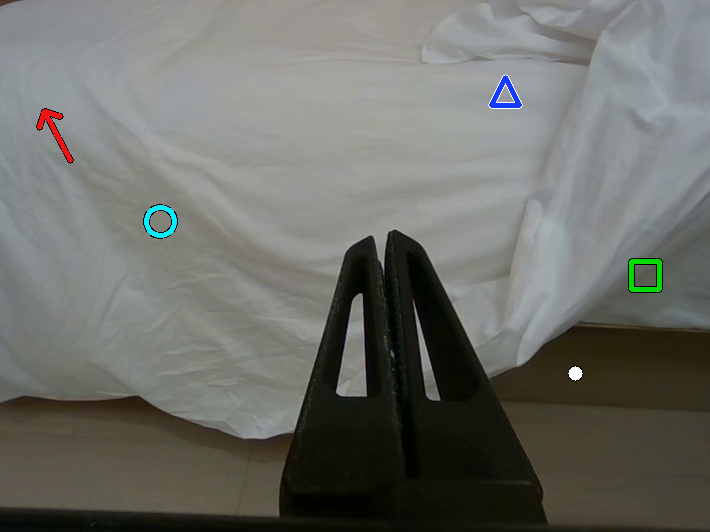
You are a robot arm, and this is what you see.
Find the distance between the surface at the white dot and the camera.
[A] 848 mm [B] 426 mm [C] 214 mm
A
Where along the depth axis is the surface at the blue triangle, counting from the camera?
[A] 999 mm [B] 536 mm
B
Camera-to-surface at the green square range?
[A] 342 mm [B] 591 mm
B
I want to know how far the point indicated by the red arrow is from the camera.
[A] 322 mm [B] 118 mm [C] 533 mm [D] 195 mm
C
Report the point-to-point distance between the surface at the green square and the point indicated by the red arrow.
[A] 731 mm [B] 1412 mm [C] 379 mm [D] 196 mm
A
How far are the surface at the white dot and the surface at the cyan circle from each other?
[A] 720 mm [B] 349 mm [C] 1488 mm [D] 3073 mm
A
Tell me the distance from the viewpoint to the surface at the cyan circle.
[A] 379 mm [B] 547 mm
B
